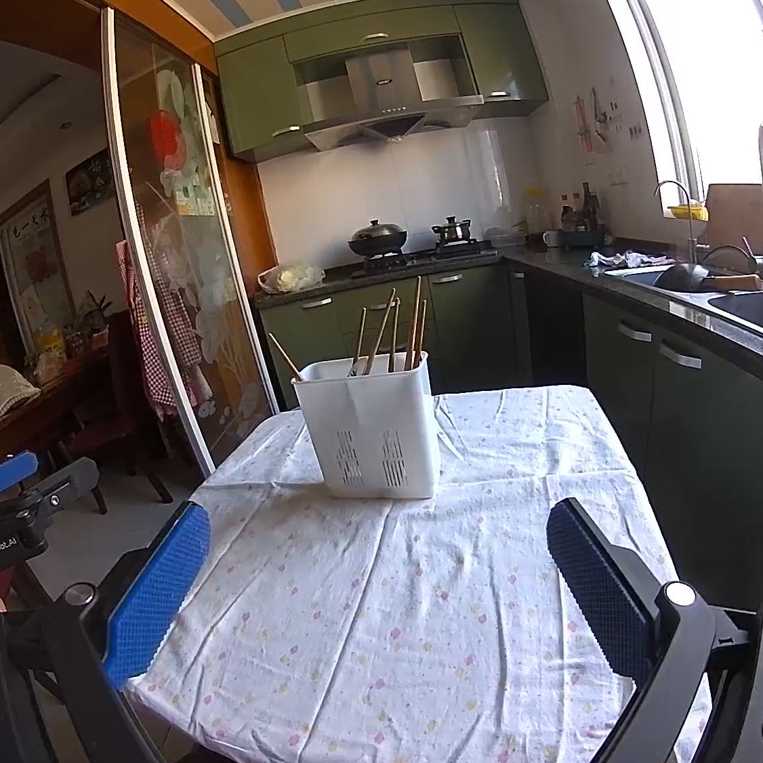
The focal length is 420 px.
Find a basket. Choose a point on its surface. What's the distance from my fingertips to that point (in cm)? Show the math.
Where the fingertips would meet: pixel (376, 508), depth ≈ 12.9 cm
Basket: pixel (370, 426), depth ≈ 44.2 cm
Forward = object depth − fingertip depth = 44.2 − 12.9 = 31.3 cm
Right of the fingertips ≈ -0.4 cm
Down from the fingertips ≈ -0.1 cm
Straight-line distance = √(forward² + right² + down²) = √(31.3² + (-0.4)² + (-0.1)²) = 31.3 cm
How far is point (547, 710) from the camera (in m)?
0.203
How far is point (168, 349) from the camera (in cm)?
123.8
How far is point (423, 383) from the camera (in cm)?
42.3
